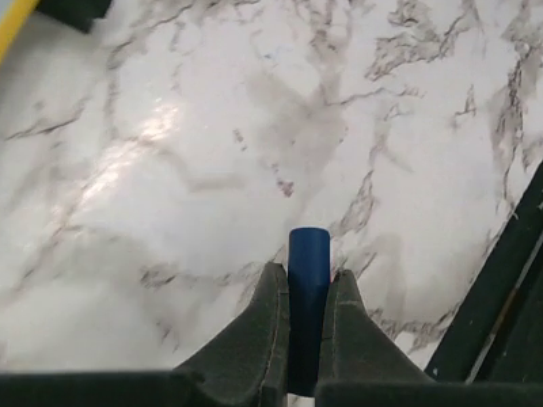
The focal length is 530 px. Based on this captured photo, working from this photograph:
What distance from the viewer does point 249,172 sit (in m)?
0.239

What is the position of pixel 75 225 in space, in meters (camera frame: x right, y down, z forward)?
(-0.072, 0.008, 0.208)

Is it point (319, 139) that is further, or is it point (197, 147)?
point (319, 139)

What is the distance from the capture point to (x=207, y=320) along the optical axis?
21.7 cm

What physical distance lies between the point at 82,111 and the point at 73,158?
19 mm

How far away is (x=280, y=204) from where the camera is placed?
0.791ft

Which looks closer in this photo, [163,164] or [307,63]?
[163,164]

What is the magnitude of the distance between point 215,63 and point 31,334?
0.438ft

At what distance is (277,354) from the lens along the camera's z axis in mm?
88

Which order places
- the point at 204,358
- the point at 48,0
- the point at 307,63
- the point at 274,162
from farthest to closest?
the point at 307,63, the point at 274,162, the point at 48,0, the point at 204,358

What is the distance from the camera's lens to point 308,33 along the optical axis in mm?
269

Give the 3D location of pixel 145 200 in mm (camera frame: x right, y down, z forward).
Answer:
(-49, -1, 219)

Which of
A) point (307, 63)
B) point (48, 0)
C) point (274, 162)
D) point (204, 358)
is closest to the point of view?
point (204, 358)

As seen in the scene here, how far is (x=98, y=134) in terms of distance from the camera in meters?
0.219

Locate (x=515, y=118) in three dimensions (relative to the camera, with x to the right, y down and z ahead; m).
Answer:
(0.150, -0.053, 0.313)

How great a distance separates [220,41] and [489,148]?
0.537 ft

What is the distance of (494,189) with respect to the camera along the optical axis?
293mm

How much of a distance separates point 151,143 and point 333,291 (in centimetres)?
12.9

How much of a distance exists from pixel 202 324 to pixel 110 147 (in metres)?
0.079

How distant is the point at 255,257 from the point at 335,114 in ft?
0.277

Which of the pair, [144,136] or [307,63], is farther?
[307,63]

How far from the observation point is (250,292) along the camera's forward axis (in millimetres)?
226

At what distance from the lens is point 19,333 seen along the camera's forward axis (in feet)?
0.632
